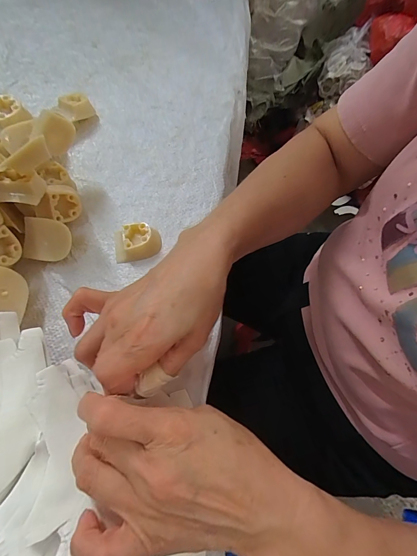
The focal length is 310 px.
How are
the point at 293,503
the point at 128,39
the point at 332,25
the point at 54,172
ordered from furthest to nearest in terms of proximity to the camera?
the point at 332,25
the point at 128,39
the point at 54,172
the point at 293,503

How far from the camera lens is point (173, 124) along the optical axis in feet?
1.339

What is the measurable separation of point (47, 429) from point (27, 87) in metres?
0.442

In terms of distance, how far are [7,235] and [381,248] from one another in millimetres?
322

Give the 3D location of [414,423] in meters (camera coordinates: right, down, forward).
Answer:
(0.176, 0.124, 0.266)

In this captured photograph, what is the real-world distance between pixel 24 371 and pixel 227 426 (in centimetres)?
15.4

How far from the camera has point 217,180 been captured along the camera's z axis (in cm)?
36.8

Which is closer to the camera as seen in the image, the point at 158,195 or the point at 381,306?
the point at 381,306

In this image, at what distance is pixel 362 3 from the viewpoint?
47.91 inches

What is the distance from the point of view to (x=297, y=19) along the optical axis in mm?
1031

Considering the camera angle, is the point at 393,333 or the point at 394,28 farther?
the point at 394,28

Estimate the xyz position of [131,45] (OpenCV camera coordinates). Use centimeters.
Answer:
(-12.0, -36.0, 48.3)

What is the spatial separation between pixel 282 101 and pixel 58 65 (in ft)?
3.495

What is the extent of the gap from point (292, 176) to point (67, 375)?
24.4 centimetres

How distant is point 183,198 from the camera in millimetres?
353

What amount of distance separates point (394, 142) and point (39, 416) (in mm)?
340

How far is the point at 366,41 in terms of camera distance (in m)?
1.094

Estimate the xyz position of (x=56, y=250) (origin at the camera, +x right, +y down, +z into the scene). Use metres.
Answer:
(-0.145, -0.026, 0.298)

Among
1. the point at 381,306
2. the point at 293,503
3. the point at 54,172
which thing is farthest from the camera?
the point at 54,172

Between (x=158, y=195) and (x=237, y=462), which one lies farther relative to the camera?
(x=158, y=195)

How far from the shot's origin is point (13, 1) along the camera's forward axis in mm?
513

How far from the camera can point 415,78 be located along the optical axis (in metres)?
0.221

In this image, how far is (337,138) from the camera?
287 millimetres
